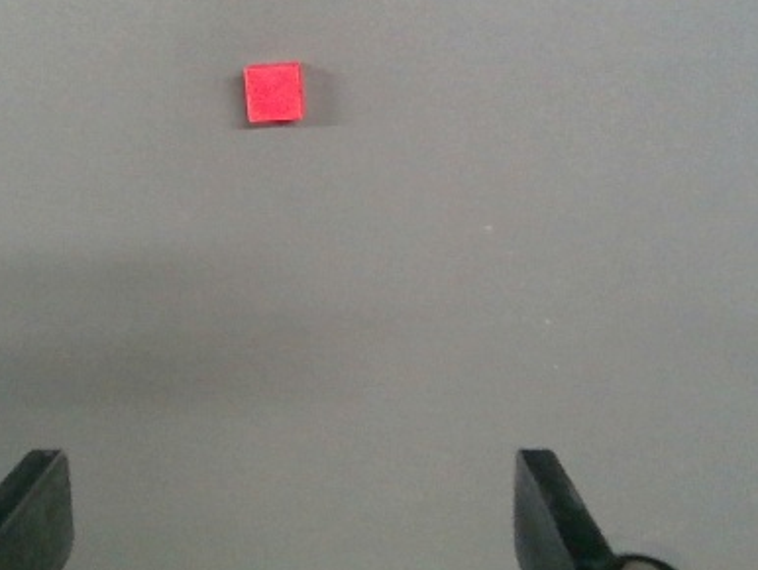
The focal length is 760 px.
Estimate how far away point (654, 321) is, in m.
0.57
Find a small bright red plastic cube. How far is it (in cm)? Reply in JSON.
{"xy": [271, 83], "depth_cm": 51.8}
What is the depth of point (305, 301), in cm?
56.5
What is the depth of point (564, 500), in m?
0.12
